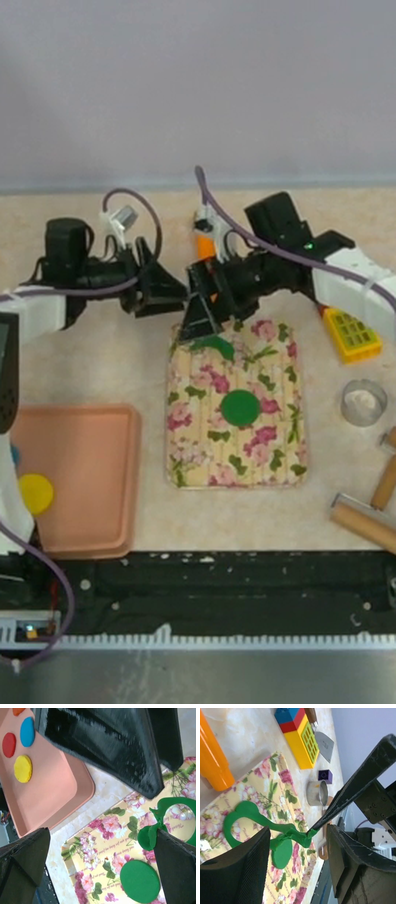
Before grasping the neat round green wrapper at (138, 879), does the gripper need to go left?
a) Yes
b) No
b) No

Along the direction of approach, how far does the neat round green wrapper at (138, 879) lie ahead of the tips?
0.6 cm.

